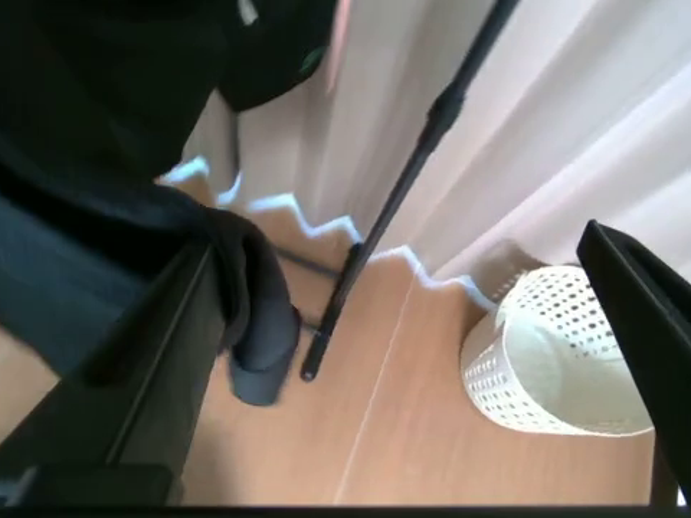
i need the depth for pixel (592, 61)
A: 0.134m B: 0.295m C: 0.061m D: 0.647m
D

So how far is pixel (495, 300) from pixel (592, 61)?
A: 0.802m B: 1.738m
A

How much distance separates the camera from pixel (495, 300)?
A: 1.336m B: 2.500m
A

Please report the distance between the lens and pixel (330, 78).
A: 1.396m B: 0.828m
B

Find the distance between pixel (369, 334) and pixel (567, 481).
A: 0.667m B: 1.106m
A

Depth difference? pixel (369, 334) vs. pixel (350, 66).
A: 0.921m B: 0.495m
B

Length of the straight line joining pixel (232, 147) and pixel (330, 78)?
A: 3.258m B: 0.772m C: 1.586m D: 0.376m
D

